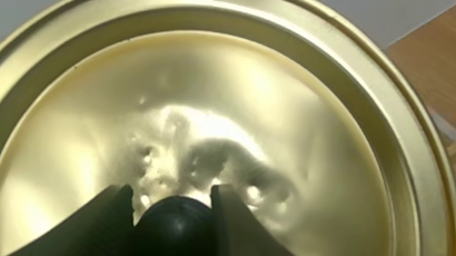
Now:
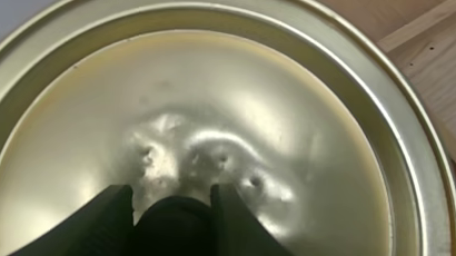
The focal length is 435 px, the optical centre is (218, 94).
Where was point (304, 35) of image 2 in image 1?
moved
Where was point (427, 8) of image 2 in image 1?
hidden
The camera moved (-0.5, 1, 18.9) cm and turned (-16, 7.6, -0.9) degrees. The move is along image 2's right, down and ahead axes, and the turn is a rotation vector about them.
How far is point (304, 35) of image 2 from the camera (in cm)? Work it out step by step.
Same point in image 1: it moved, so can't triangulate
Estimated depth ≈ 13.8 cm
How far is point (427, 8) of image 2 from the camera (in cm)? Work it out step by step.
Same point in image 1: hidden, so can't triangulate
Estimated depth ≈ 25.8 cm
